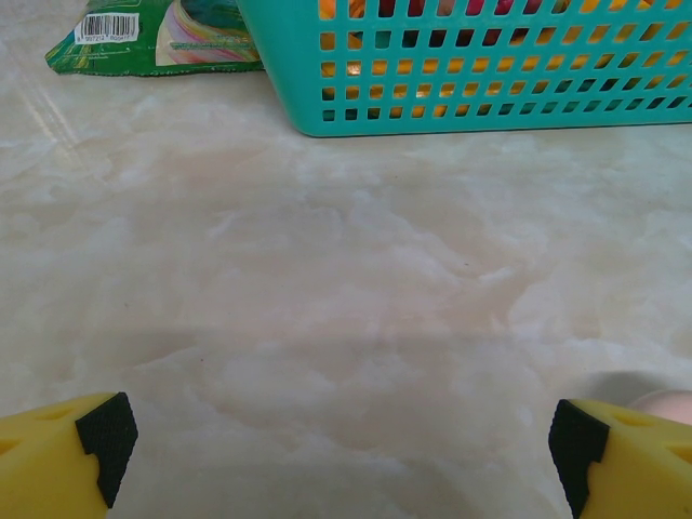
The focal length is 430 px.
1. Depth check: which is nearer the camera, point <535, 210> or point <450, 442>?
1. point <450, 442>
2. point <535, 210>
1
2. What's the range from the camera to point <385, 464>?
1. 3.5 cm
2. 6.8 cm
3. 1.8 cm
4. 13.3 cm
4
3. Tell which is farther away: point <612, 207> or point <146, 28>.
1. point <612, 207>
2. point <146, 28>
2
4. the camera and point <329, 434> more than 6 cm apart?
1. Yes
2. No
1
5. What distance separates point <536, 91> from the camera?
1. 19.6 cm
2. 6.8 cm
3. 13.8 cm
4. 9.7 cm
1
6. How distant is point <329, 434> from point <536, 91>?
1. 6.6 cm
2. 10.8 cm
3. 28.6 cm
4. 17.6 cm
4
